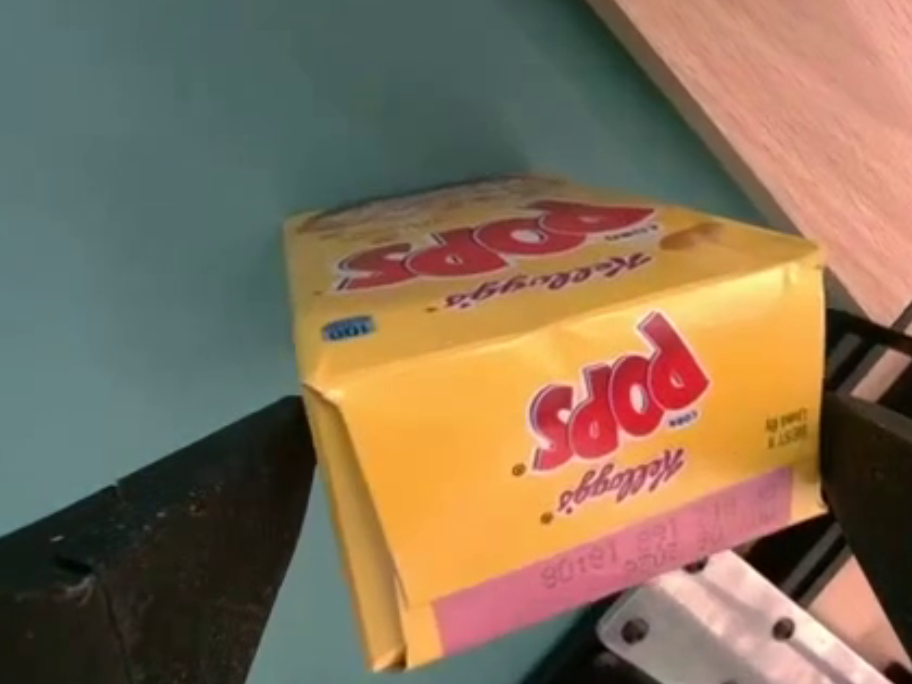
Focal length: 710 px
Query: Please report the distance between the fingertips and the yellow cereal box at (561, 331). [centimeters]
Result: 2.2
